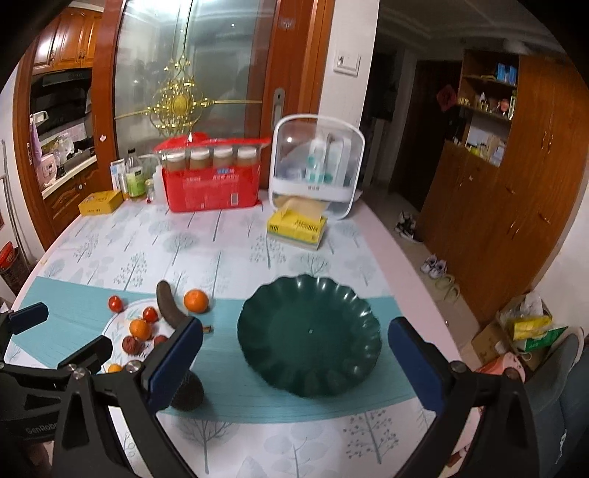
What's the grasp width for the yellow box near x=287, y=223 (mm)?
About 65 millimetres
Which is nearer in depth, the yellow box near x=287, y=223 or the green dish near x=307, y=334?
The green dish
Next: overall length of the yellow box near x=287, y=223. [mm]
About 138 millimetres
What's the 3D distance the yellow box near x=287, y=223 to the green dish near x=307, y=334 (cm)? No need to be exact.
About 28 centimetres
